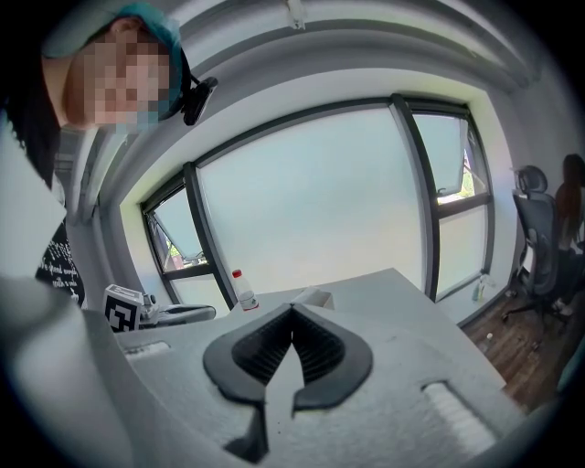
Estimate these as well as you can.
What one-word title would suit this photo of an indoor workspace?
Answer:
Office
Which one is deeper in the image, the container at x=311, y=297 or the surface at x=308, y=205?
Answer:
Farther: the surface at x=308, y=205
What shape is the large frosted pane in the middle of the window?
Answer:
It is roughly rectangular, with edges that look curved through the wide-angle lens.
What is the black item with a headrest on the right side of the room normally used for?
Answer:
Sitting at a desk
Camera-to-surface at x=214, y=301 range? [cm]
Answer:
117.7 cm.
